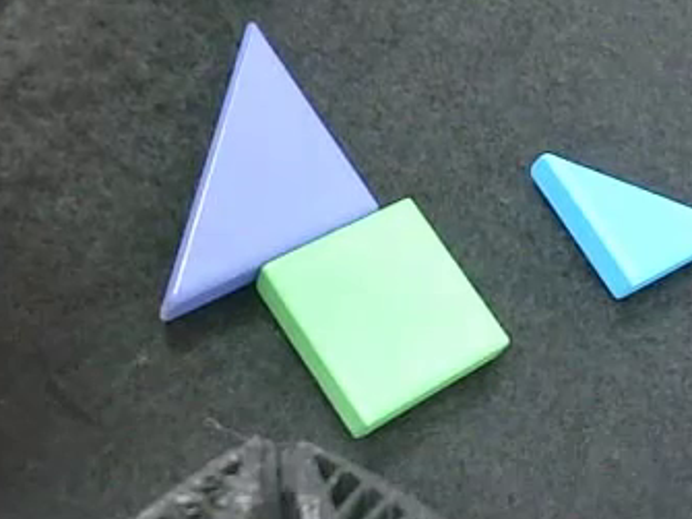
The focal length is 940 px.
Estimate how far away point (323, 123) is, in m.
0.196
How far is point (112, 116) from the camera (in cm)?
18.2
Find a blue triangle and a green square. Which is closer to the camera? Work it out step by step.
Blue triangle: at (637, 234), depth ≈ 19.8 cm
Green square: at (379, 309), depth ≈ 17.3 cm
Compare the depths: 17.3 < 19.8
Closer to the camera: green square
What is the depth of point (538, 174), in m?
0.203
